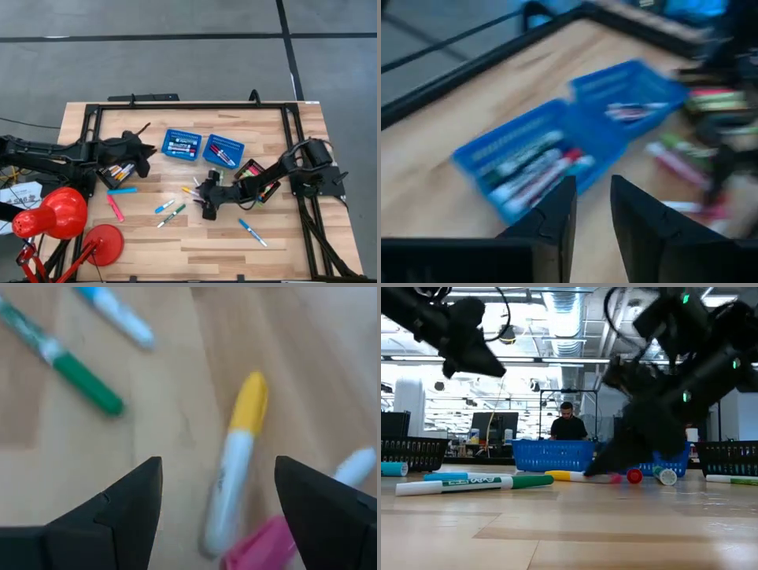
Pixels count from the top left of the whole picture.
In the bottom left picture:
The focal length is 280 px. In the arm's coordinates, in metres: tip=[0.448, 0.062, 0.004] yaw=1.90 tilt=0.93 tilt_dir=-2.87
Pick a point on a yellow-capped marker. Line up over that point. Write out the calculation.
Yellow-capped marker: at (233, 461)
Going straight down, the gripper lands at: (214, 478)
Gap right in the image ≈ 0.007 m
Gap up in the image ≈ 0.006 m
Image right, in the arm's axes = (cos(yaw), sin(yaw)) = (cos(1.90), sin(1.90)) = (-0.323, 0.946)
Image up, in the arm's axes = (-sin(yaw), cos(yaw)) = (-0.946, -0.323)
Move = gap right · image right + gap up · image up = 0.007 · (-0.323, 0.946) + 0.006 · (-0.946, -0.323) = (-0.008, 0.005) m
Target = tip + move = (0.448, 0.062) + (-0.008, 0.005) = (0.440, 0.067) m
Length of the move = √((-0.008)² + 0.005²) = 0.009 m
Lined up before the move (within 0.02 m)? 0.009 < 0.02, so yes
